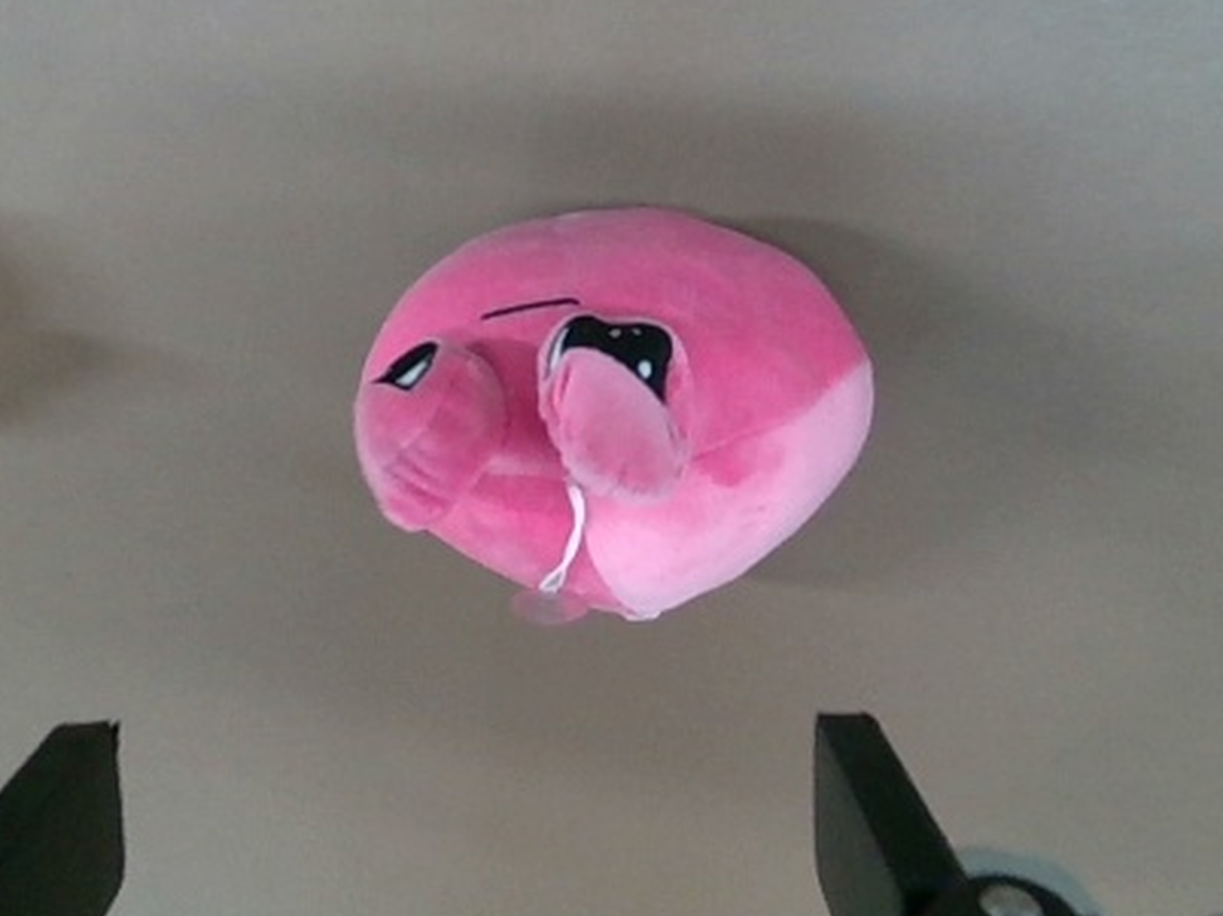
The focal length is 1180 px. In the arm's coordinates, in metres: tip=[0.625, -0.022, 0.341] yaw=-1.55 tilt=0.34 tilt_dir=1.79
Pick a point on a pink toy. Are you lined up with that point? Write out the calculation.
Pink toy: at (616, 397)
Where the gripper would land: (732, 385)
Offset right in the image ~ -0.022 m
Offset up in the image ~ 0.007 m
Image right, in the arm's axes = (cos(yaw), sin(yaw)) = (cos(-1.55), sin(-1.55)) = (0.021, -1.000)
Image up, in the arm's axes = (-sin(yaw), cos(yaw)) = (1.000, 0.021)
Move = offset right * image right + offset up * image up = -0.022 * (0.021, -1.000) + 0.007 * (1.000, 0.021) = (0.007, 0.022) m
Goal = tip + move = (0.625, -0.022) + (0.007, 0.022) = (0.632, 0.000) m
Length of the move = sqrt(0.007**2 + 0.022**2) = 0.023 m
Lined up (within 0.02 m)? 0.023 >= 0.02, so no
